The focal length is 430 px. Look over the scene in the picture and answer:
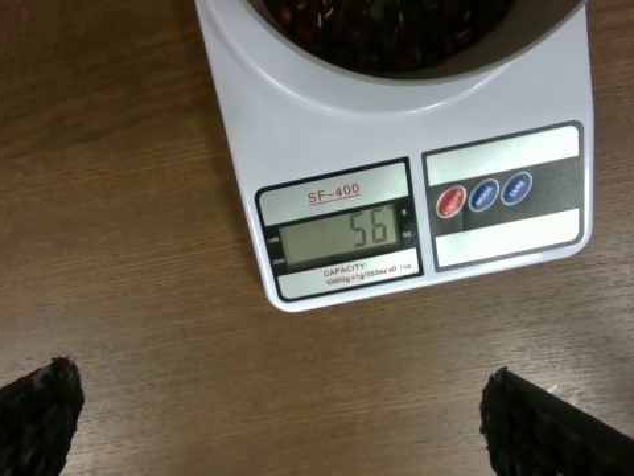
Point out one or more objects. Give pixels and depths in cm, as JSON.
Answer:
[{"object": "white scale", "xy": [395, 198], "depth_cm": 19.2}]

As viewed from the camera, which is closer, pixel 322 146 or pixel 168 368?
pixel 322 146

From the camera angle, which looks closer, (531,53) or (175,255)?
(531,53)

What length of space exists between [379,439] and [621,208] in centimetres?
17.0

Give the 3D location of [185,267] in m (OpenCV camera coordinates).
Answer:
(-0.067, 0.015, 0.214)

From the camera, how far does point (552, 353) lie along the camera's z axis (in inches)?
9.02

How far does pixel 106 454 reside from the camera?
0.758 feet

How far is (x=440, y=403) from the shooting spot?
232 mm

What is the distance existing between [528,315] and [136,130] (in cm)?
21.6

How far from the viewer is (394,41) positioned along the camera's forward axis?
189 millimetres

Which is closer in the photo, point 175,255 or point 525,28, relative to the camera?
point 525,28

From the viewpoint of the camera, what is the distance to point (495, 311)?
224 millimetres

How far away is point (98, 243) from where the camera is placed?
21.0 centimetres

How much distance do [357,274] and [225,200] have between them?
0.073 metres

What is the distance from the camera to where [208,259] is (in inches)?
8.41

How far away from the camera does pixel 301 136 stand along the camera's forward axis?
181 millimetres

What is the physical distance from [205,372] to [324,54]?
6.61 inches

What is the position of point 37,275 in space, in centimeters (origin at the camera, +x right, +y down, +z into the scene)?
(-14.4, 1.9, 21.2)
